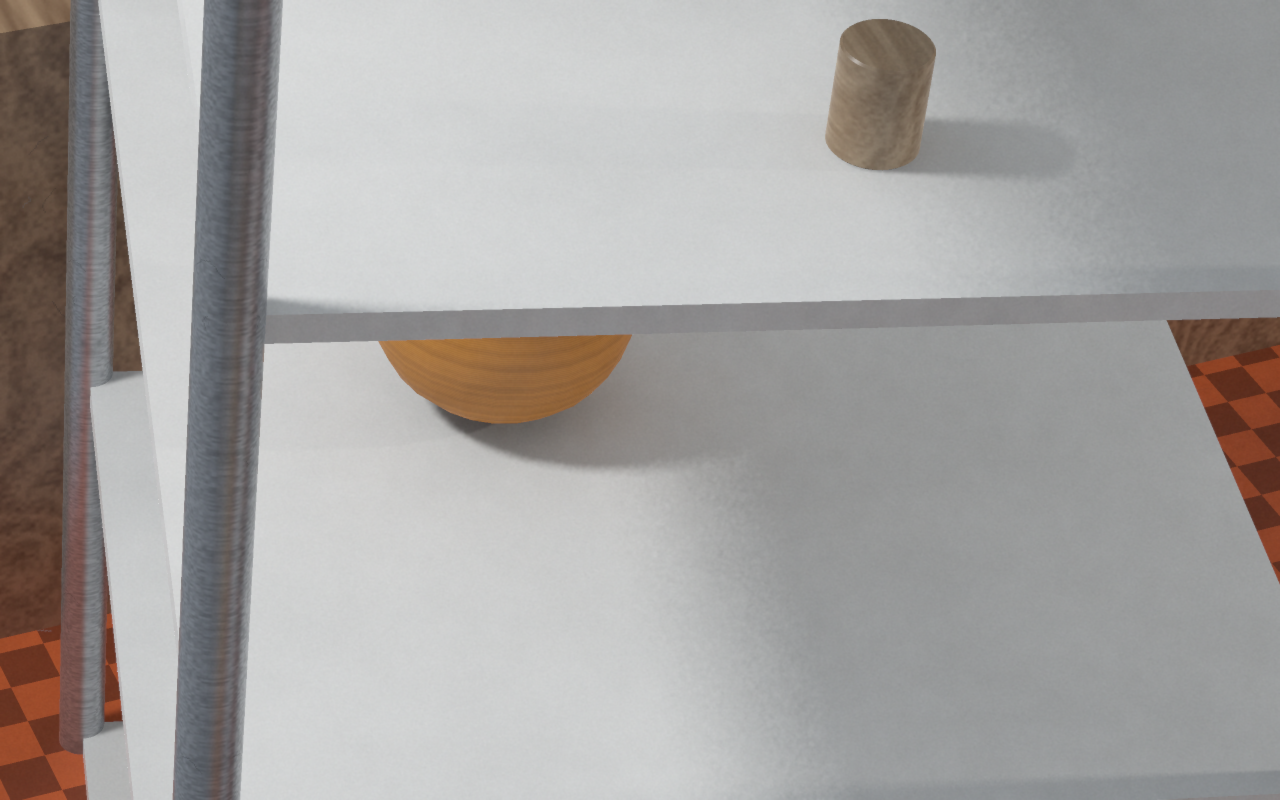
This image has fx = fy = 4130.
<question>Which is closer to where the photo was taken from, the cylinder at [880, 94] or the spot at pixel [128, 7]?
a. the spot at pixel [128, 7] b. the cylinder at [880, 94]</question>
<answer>b.</answer>
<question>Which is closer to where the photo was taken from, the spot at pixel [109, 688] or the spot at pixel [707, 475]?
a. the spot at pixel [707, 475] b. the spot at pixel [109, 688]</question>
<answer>a.</answer>
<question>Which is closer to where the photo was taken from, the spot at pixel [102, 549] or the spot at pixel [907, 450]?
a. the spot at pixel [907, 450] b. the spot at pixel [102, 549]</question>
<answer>a.</answer>
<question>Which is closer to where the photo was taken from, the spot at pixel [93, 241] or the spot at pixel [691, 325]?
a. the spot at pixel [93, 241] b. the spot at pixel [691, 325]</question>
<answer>b.</answer>
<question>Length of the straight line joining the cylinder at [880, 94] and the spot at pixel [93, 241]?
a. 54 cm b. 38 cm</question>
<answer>b.</answer>
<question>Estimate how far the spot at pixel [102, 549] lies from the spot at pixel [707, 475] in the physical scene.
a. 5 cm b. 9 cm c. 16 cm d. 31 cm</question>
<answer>d.</answer>
